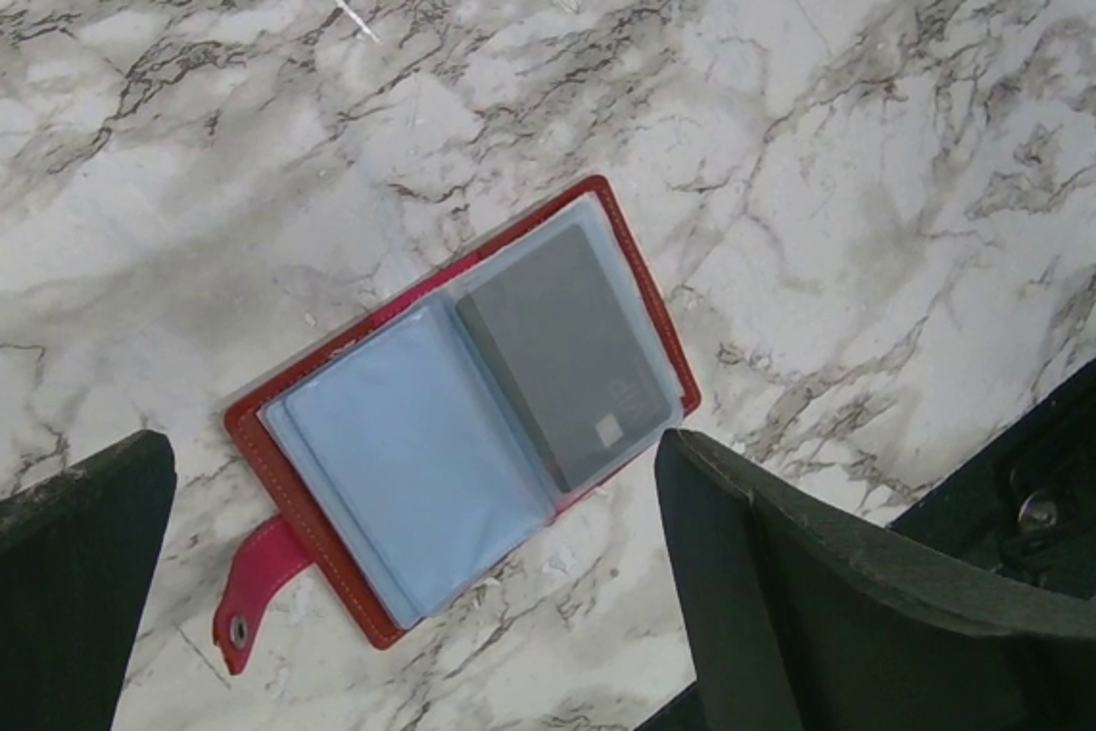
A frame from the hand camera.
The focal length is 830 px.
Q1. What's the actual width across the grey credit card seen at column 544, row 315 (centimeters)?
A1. 5.4 centimeters

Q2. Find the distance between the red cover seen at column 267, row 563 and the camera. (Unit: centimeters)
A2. 27.2 centimeters

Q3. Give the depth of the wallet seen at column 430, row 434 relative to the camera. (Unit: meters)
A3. 0.281 meters

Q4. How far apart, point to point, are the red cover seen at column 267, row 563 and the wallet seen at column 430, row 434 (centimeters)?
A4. 6.8 centimeters

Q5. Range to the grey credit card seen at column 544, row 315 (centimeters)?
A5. 29.0 centimeters

